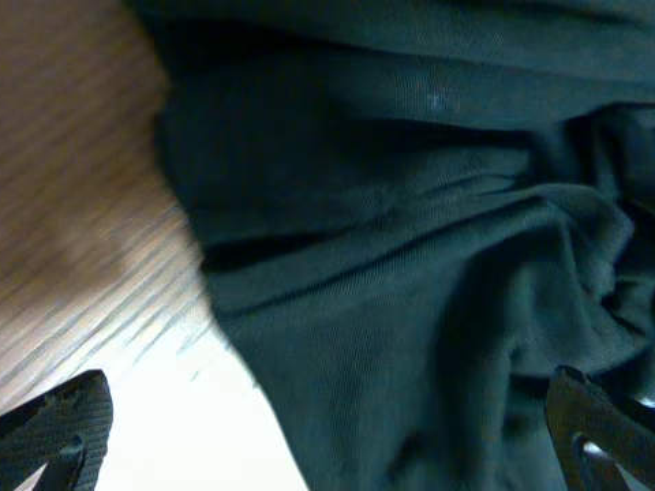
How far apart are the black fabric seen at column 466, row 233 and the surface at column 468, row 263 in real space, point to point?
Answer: 1.3 cm
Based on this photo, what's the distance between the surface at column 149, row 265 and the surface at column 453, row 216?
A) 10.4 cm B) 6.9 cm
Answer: A
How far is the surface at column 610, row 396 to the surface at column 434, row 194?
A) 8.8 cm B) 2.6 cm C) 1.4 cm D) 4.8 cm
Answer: A
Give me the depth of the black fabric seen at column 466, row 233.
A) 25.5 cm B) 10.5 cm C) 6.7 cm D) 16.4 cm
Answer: D
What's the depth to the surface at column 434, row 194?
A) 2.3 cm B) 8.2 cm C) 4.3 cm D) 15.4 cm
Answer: D
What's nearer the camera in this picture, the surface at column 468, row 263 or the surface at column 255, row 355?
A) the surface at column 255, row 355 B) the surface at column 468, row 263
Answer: A
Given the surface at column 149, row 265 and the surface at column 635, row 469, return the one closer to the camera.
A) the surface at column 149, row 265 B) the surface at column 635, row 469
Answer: B
